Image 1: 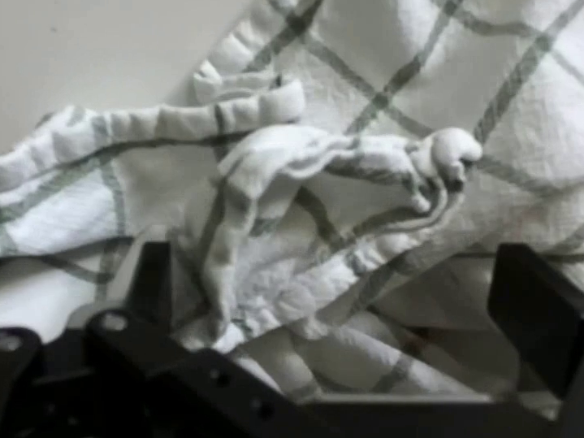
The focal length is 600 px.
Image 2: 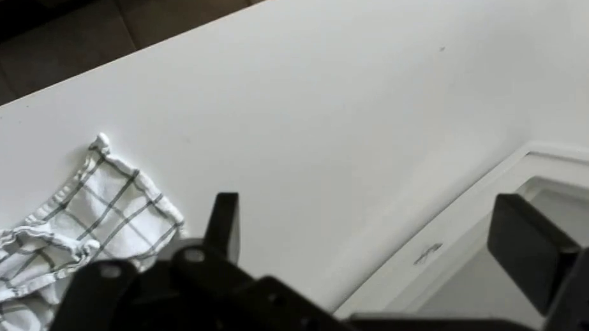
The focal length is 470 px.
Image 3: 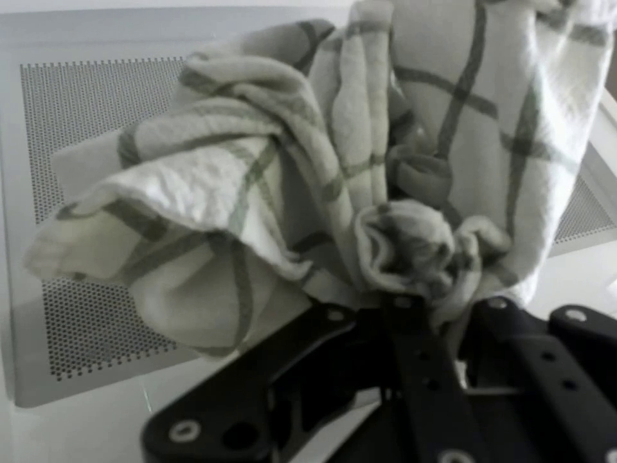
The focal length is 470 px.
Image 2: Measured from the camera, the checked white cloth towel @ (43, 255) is 44 cm away.
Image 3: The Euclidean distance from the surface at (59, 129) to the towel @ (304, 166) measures 16 cm.
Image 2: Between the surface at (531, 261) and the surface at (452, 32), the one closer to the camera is the surface at (531, 261).
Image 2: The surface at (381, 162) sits 58 cm from the camera.
